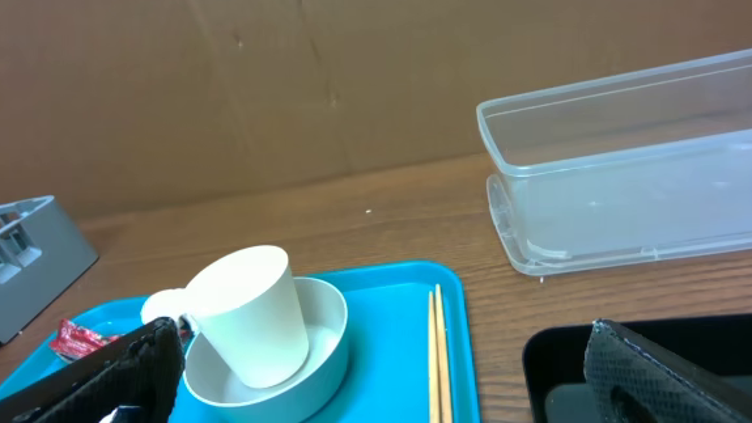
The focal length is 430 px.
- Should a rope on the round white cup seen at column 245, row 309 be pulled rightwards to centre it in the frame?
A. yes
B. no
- A
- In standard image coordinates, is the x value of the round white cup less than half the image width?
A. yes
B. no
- A
